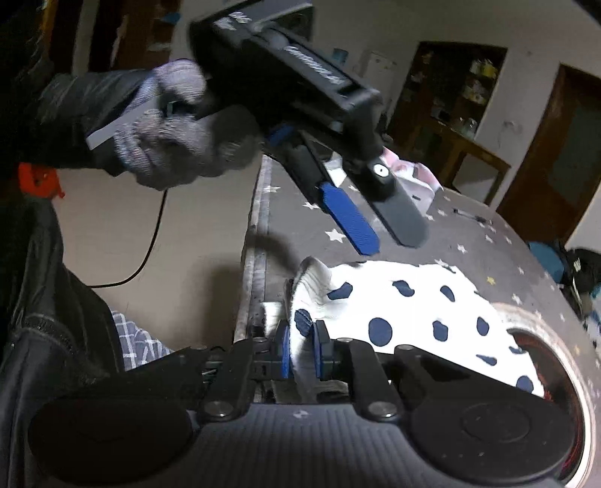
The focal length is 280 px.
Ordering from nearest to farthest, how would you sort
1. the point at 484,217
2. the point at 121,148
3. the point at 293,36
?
the point at 293,36 → the point at 121,148 → the point at 484,217

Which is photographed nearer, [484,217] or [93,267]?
[484,217]

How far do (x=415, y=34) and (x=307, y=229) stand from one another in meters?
5.259

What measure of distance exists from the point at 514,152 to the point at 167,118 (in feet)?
9.779

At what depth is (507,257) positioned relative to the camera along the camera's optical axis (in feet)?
1.489

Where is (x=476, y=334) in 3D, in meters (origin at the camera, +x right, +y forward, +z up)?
(0.160, 0.210, -0.068)

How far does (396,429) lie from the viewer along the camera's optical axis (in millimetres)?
47

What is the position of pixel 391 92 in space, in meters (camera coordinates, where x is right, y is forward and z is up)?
(1.564, 3.964, 2.865)

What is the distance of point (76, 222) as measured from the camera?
110.5cm

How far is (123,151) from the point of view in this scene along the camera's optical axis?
5.39 inches

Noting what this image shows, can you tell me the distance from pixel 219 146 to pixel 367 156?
3.41 inches

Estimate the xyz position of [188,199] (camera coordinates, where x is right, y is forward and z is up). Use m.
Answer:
(-0.639, 1.493, 0.347)

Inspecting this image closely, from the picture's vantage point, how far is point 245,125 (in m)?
0.154

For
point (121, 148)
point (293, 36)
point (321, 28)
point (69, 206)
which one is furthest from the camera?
point (321, 28)

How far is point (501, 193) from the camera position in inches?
85.03

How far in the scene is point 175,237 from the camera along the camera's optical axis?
1231 mm

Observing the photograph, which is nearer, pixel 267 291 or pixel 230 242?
pixel 267 291

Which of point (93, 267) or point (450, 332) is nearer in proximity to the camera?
point (450, 332)

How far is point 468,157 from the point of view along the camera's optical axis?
8.428 feet

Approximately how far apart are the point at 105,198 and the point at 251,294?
5.175ft

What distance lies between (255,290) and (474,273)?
32.4cm

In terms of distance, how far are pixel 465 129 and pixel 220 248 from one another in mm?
2689

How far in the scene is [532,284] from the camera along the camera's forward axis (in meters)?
0.407
